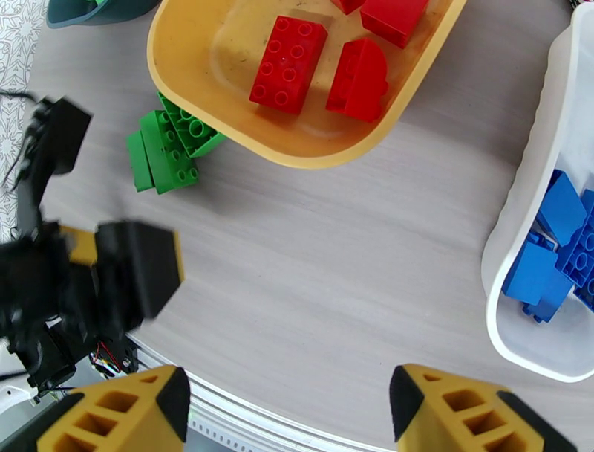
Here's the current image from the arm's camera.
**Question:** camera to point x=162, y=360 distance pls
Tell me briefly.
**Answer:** Close to 0.330 m.

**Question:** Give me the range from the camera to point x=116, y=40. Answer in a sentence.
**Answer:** The depth is 0.235 m.

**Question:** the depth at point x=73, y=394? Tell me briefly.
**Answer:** Maybe 0.059 m.

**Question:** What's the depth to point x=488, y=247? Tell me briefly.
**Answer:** Approximately 0.172 m.

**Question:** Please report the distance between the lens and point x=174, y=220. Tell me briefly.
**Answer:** Approximately 0.264 m.

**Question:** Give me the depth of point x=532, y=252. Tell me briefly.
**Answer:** Somewhere near 0.150 m.

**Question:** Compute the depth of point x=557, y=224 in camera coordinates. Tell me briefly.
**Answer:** Approximately 0.140 m.

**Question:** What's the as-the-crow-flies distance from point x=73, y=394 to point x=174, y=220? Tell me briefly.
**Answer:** Roughly 0.216 m in a straight line.

